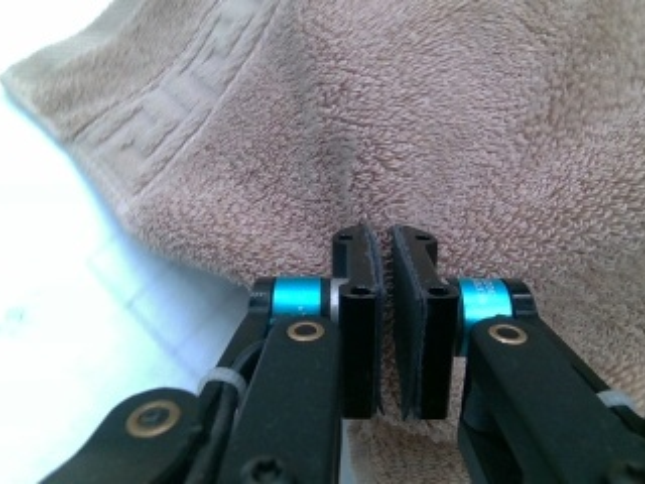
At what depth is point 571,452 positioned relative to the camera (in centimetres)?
4.6

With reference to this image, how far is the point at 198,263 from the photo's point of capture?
13.0 cm

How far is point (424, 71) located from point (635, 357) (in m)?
0.097

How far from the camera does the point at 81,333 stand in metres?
0.145

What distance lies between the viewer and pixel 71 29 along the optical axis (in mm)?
205

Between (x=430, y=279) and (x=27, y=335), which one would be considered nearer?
(x=430, y=279)

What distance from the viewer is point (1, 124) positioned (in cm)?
18.2

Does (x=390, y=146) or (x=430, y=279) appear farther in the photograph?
(x=390, y=146)

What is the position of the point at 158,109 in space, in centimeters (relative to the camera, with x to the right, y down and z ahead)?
(-6.3, -5.1, 17.0)

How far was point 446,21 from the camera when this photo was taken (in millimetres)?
141

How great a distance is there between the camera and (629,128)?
114 mm

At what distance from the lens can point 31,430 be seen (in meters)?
0.133

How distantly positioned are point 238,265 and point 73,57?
0.136m

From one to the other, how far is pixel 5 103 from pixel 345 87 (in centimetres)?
15.1

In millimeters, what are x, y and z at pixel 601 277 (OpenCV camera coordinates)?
(68, 9, 103)

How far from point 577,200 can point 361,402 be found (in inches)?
2.96

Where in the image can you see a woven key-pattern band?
[154, 107]

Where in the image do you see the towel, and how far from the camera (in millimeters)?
(517, 152), 122 millimeters

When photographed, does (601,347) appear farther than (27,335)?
No
